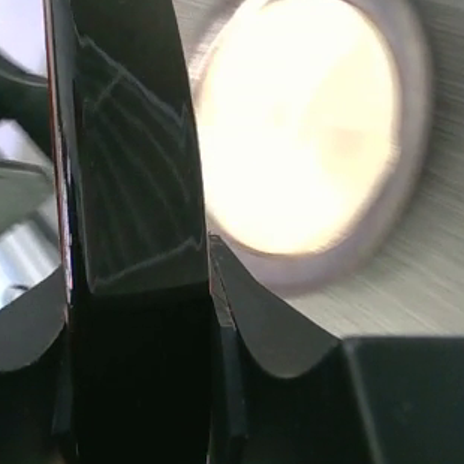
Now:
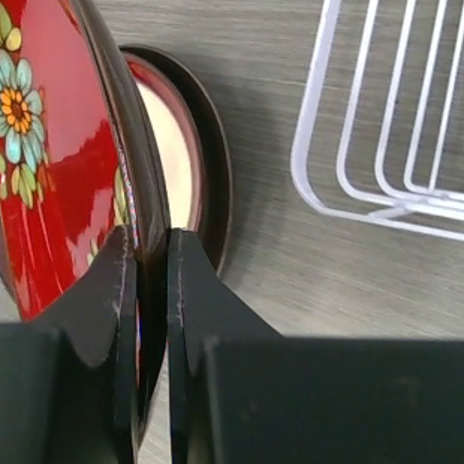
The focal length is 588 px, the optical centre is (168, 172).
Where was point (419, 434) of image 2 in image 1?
on the gripper
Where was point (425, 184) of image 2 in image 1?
out of view
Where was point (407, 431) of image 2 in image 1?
on the gripper
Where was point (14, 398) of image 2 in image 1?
on the gripper
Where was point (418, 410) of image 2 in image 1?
on the gripper
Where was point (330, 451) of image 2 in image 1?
on the gripper
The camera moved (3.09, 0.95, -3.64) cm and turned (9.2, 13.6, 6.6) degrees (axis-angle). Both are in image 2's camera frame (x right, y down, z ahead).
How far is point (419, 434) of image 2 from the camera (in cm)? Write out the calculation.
Match in image 1: it moves with the camera, so can't triangulate
Depth ≈ 3.0 cm
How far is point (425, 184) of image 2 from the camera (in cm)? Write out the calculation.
Match in image 1: out of view, so can't triangulate
Depth ≈ 30.6 cm
